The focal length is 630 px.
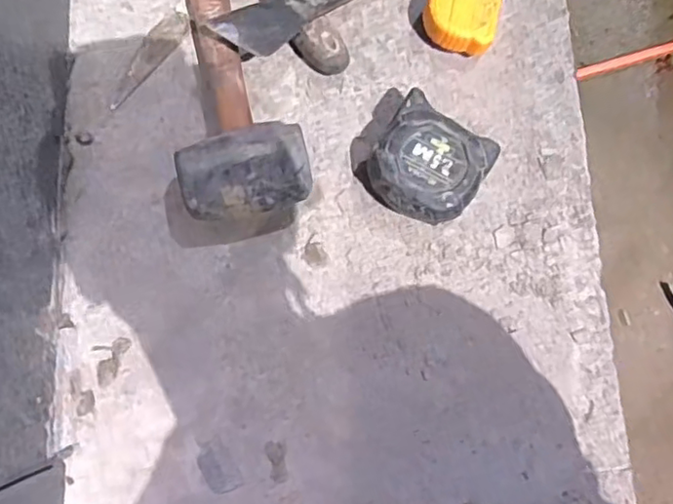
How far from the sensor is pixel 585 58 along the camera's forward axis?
1.31 meters

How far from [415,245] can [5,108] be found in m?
0.31

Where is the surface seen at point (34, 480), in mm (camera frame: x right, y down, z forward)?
(-199, 150, 423)

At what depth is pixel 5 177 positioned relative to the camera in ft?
1.33

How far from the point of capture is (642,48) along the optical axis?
4.293 feet

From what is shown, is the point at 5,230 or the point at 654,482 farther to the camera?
the point at 654,482

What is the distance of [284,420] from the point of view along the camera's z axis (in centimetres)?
47.8

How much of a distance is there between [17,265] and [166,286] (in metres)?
0.11

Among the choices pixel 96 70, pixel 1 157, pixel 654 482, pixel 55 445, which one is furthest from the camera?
pixel 654 482

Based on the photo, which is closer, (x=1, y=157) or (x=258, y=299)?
(x=1, y=157)

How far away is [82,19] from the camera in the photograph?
20.63 inches

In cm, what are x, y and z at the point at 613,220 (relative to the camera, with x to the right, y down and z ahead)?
(54.5, -6.3, 124.3)

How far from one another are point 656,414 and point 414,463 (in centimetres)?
91.5

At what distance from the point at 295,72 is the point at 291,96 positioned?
2.1 centimetres

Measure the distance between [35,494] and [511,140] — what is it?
428mm

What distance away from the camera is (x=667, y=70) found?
4.319ft

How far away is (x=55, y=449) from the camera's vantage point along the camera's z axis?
46.4cm

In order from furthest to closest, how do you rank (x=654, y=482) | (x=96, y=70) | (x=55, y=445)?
(x=654, y=482) > (x=96, y=70) > (x=55, y=445)

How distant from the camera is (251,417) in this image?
1.568 feet

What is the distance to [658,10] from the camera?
1.33m

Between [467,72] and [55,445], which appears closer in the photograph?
[55,445]

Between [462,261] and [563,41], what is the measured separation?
8.20 inches

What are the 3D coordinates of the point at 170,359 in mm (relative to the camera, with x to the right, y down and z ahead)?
(-127, 81, 485)
